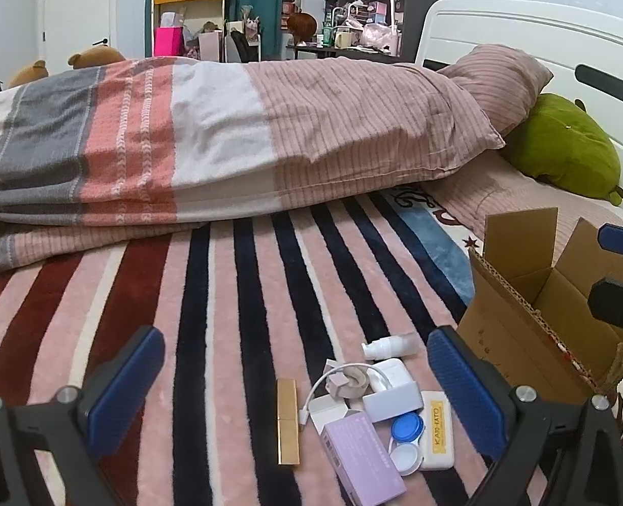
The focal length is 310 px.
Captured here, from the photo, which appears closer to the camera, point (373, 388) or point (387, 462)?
point (387, 462)

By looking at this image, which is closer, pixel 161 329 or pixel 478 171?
pixel 161 329

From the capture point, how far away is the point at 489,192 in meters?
0.52

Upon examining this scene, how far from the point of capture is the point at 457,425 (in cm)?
25.2

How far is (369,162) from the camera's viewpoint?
0.51 meters

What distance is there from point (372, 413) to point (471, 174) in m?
0.52

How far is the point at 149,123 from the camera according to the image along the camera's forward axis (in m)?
0.43

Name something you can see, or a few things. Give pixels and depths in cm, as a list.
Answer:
- striped bed [206,299]: 37.0 cm
- gold tube [288,421]: 24.3 cm

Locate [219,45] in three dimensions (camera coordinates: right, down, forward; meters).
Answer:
(-0.701, -1.610, 1.956)

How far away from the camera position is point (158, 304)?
0.35m

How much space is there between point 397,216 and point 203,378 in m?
0.43

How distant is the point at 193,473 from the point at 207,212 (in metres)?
0.37

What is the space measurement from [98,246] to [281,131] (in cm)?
35.1

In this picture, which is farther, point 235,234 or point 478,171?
point 478,171

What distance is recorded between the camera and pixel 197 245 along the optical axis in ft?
1.50

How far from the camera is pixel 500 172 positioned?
1.910 feet

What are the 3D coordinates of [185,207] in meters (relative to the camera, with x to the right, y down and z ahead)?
(-0.193, -0.068, 0.447)

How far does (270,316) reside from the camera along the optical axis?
0.36m
